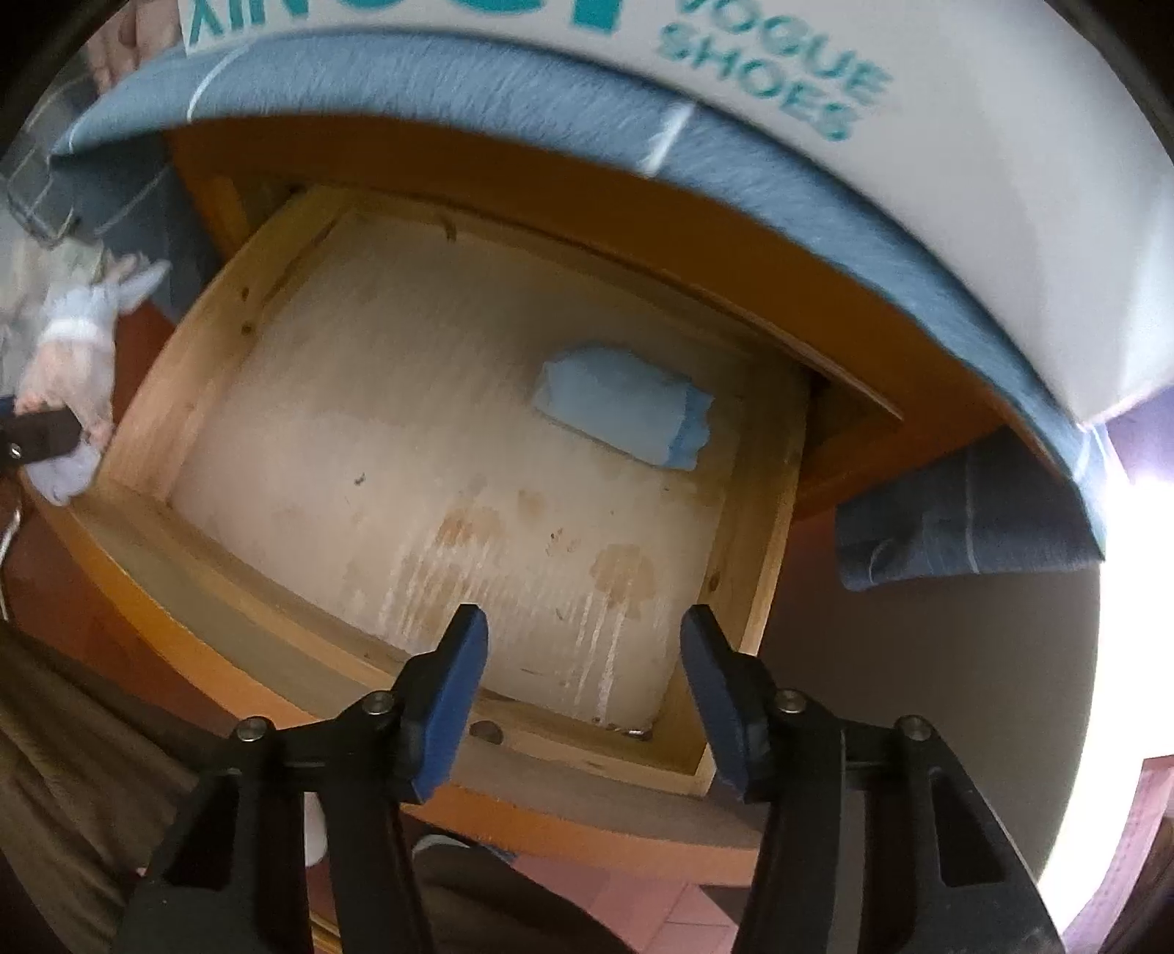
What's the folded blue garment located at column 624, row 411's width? 51 millimeters
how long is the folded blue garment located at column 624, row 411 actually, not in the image 97 millimeters
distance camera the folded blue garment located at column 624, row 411 233 millimeters
